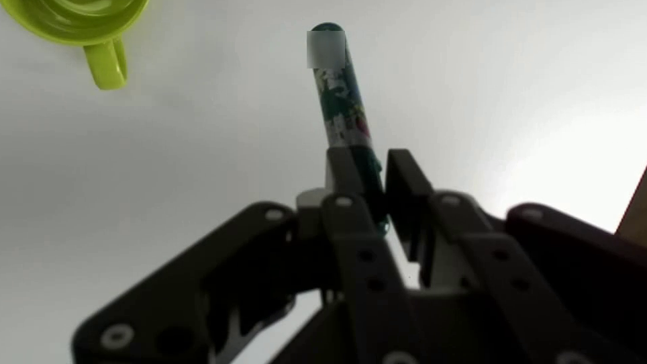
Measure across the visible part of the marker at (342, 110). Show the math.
Actual size ≈ 1.6 cm
Edges: (323, 116), (363, 105)
Apparent size = √((363 - 323)² + (116 - 105)²) = 41 px
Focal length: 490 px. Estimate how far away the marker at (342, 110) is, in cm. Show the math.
Distance from the camera = focal length · actual size / apparent size = 490 · 1.6 / 41 = 19.1 cm
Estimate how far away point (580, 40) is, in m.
0.473
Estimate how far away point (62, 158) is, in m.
0.391
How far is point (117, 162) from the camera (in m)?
0.403
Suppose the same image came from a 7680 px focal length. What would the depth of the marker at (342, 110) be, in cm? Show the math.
Distance from the camera = focal length · actual size / apparent size = 7680 · 1.6 / 41 = 299.7 cm
